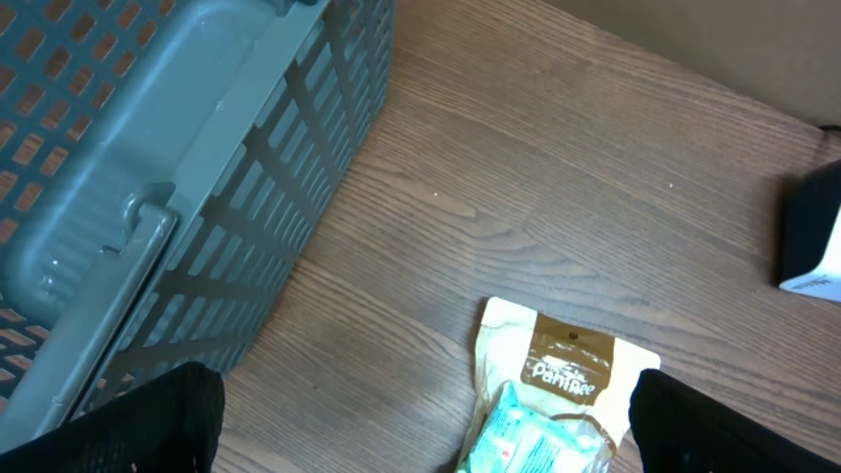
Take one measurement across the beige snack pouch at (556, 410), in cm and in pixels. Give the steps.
True size ≈ 12.7 cm
Endpoints: (476, 384), (623, 433)
Size in the image = sqrt((623 - 476)^2 + (433 - 384)^2) = 155 px
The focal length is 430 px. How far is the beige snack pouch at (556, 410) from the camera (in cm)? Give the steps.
Distance = focal length * true size / size in the image = 430 * 12.7 / 155 = 35.2 cm
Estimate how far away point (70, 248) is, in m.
0.395
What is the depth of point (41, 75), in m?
0.341
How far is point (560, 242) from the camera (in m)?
0.418
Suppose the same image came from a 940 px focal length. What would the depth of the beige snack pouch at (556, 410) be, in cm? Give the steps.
Distance = focal length * true size / size in the image = 940 * 12.7 / 155 = 77.0 cm
